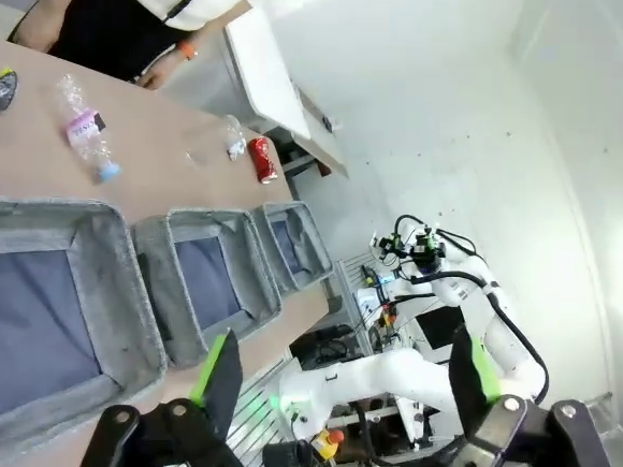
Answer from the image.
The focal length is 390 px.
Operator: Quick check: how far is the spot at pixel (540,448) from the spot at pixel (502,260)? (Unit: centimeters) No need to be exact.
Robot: Approx. 361 cm
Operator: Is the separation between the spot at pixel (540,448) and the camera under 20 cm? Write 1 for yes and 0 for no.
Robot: 1
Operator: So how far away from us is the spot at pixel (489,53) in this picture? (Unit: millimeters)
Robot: Approx. 3177 mm
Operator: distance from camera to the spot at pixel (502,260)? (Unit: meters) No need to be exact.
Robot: Approx. 3.27 m
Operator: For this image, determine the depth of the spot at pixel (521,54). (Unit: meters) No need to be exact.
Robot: Approx. 2.99 m
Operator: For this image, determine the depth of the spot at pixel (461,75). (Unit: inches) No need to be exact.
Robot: Approx. 131 in
